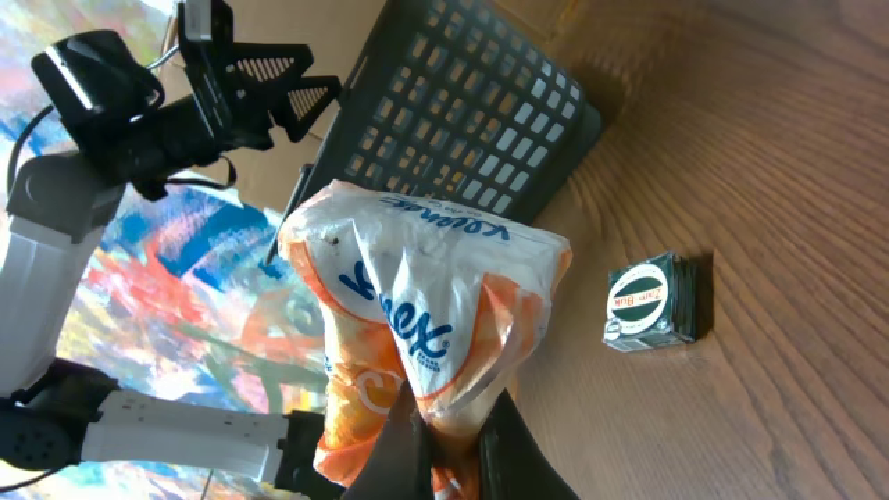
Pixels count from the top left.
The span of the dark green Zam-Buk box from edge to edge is 6.1 centimetres.
